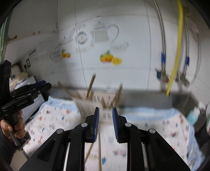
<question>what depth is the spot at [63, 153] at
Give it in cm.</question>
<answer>around 4.6 cm</answer>
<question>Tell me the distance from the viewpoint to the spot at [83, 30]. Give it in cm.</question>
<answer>around 29.4 cm</answer>
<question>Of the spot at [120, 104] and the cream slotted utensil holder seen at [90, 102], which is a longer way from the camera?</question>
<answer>the spot at [120, 104]</answer>
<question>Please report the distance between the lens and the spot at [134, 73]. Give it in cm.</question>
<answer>around 35.1 cm</answer>
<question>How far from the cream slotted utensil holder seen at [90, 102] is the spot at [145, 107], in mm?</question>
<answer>around 299 mm</answer>
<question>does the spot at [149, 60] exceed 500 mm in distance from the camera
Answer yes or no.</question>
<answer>no</answer>
